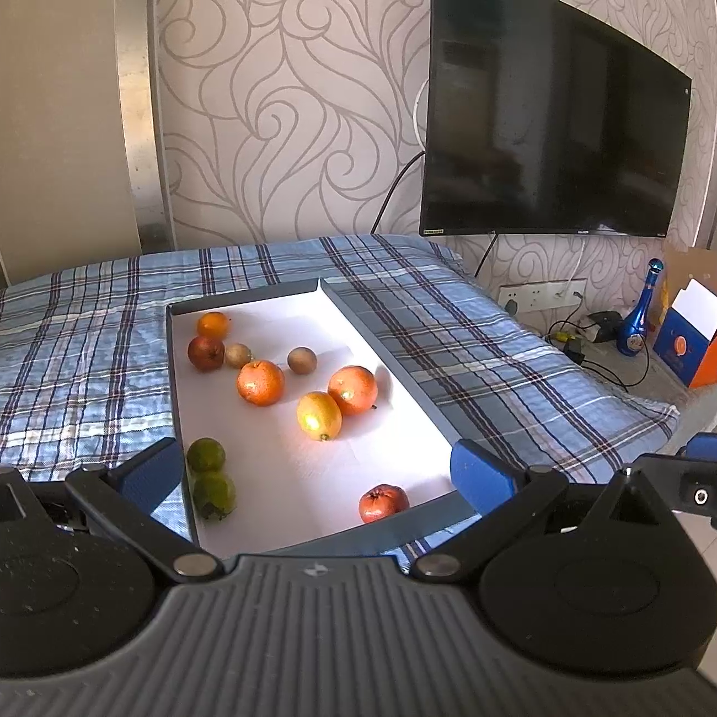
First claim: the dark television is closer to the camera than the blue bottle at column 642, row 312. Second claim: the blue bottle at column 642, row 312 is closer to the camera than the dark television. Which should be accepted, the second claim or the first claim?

the first claim

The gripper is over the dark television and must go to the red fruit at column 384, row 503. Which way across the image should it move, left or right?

left

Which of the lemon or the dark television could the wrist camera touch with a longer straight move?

the dark television

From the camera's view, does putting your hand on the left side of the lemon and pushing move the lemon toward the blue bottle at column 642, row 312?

yes

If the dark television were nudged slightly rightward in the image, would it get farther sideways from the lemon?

yes

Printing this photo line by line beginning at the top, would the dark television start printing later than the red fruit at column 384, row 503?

no

